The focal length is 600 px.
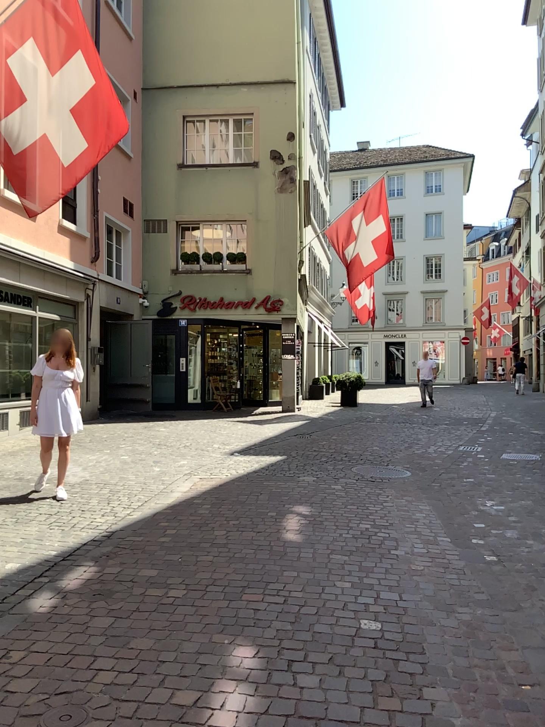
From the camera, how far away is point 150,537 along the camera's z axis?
178 inches

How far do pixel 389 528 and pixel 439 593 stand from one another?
1.18 metres

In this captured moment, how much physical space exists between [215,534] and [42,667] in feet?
6.51

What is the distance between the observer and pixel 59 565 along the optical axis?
3.99 metres

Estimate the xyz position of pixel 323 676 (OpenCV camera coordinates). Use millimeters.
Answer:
(215, 1351, 2598)

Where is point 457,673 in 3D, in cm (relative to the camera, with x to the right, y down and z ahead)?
(81, 137, 266)

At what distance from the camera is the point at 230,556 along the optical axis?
162 inches

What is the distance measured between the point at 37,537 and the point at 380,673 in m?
2.95

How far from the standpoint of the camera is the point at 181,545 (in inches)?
171

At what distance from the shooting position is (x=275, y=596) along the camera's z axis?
3463 millimetres

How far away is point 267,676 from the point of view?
2590mm

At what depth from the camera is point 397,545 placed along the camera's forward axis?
437 cm

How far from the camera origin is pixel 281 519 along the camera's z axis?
4906mm

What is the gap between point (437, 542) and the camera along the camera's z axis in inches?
175

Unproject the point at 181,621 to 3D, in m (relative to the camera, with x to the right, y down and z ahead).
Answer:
(-0.48, 1.35, 3.12)
